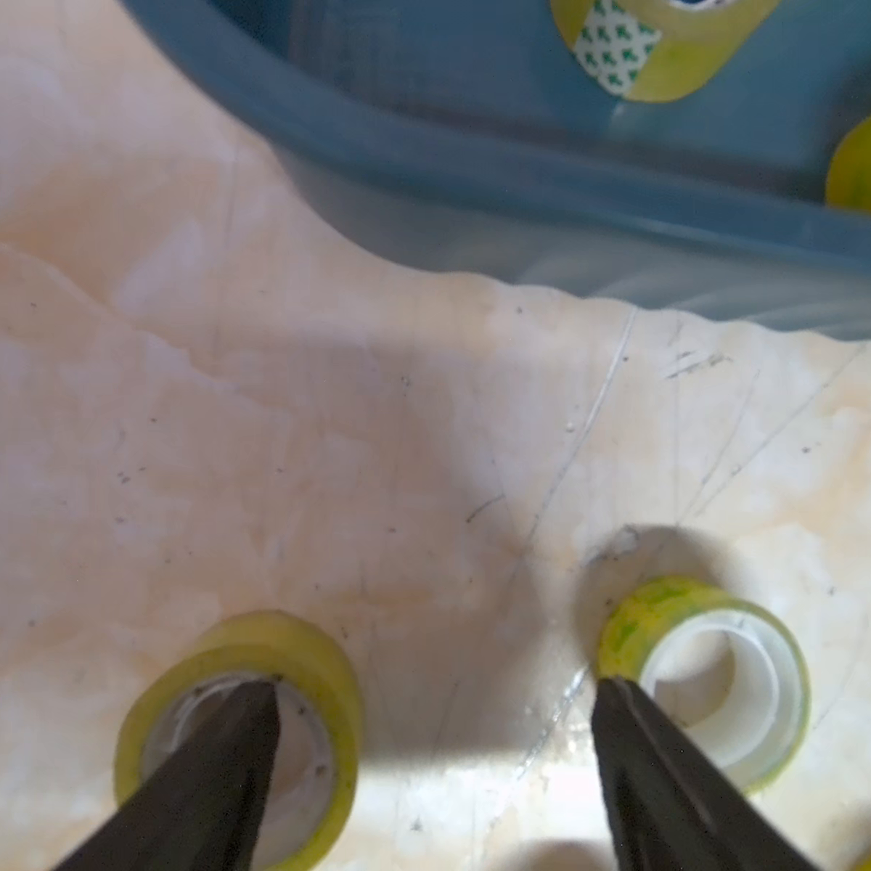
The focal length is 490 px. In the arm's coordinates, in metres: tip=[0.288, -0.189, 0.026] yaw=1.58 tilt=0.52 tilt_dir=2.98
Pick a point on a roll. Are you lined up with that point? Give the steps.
Roll: at (325, 668)
Going straight down, the gripper lands at: (426, 669)
Error right in the image ≈ -0.022 m
Error up in the image ≈ 0.006 m
Image right, in the arm's axes = (cos(yaw), sin(yaw)) = (cos(1.58), sin(1.58)) = (-0.009, 1.000)
Image up, in the arm's axes = (-sin(yaw), cos(yaw)) = (-1.000, -0.009)
Move = error right * image right + error up * image up = -0.022 * (-0.009, 1.000) + 0.006 * (-1.000, -0.009) = (-0.006, -0.022) m
New position = tip + move = (0.288, -0.189) + (-0.006, -0.022) = (0.282, -0.211) m
Length of the move = sqrt((-0.006)^2 + (-0.022)^2) = 0.023 m
Lined up (within 0.02 m)? 0.023 >= 0.02, so no
